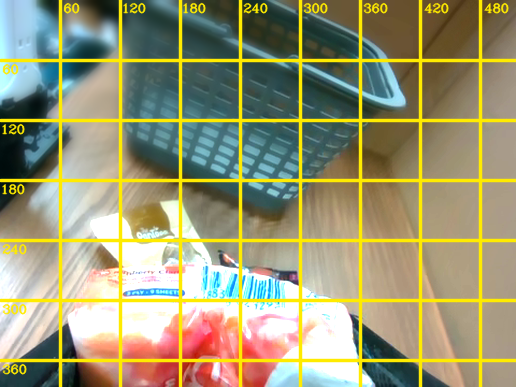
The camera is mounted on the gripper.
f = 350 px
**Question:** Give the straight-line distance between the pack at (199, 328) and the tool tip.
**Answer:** The gap is 19 millimetres.

